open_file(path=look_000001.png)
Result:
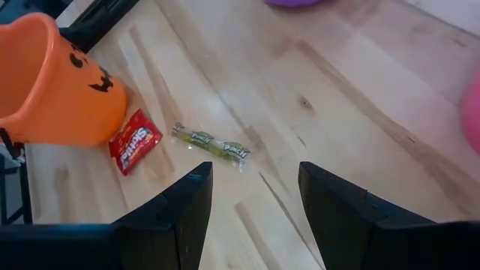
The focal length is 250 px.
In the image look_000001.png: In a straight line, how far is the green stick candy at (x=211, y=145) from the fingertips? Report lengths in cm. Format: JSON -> {"result_cm": 18.8}
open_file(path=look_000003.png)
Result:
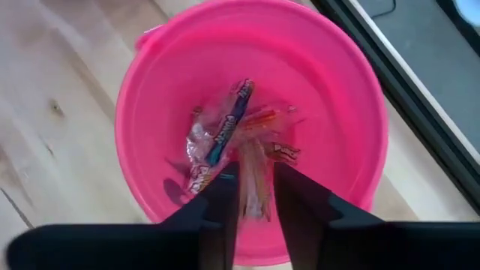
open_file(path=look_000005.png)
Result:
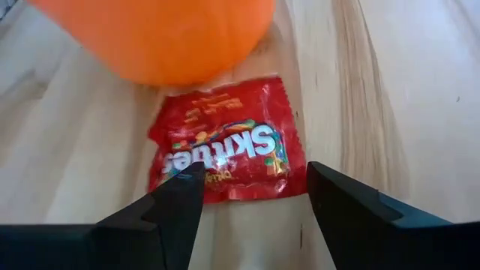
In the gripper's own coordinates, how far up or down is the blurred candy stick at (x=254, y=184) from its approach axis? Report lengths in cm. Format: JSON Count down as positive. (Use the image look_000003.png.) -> {"down_cm": 5.8}
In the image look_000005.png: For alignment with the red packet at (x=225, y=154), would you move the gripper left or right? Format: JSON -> {"result": "left"}
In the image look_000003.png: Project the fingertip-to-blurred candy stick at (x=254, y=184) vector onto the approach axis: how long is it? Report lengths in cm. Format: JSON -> {"result_cm": 8.5}
